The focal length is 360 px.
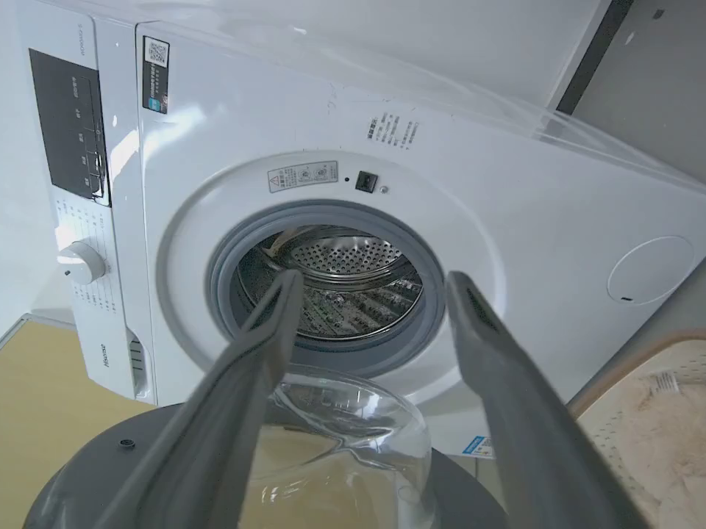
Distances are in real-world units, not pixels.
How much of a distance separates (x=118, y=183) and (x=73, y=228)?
114mm

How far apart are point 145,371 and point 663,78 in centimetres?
101.5

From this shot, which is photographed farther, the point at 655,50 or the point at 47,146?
the point at 655,50

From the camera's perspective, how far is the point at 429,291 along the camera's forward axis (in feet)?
1.649

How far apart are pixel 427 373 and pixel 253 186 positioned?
405mm

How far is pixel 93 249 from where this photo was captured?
476 mm

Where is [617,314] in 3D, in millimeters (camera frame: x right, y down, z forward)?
(375, 72, 496)

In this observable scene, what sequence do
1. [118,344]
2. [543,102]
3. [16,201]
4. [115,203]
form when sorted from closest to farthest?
1. [115,203]
2. [118,344]
3. [543,102]
4. [16,201]

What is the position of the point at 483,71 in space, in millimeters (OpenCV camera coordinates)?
(287, -426, 778)

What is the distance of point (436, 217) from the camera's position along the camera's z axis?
0.436m

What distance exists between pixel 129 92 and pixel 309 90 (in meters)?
0.179

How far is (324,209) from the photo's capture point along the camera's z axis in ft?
1.427

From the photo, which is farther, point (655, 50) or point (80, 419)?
point (80, 419)

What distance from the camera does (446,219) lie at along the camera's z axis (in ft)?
1.431

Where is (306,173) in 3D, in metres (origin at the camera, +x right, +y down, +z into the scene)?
(-0.052, -0.103, 0.408)

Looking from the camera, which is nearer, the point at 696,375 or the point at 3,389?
the point at 696,375

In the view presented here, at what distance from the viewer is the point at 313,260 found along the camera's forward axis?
884 millimetres

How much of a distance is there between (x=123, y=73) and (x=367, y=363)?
1.662 ft

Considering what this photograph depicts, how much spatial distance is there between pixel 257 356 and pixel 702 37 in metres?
0.821

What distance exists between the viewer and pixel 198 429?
0.066 metres

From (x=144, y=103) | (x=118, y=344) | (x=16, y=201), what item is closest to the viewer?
(x=144, y=103)

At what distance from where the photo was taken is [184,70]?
0.339 m

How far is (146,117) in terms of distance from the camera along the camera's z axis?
36.7cm
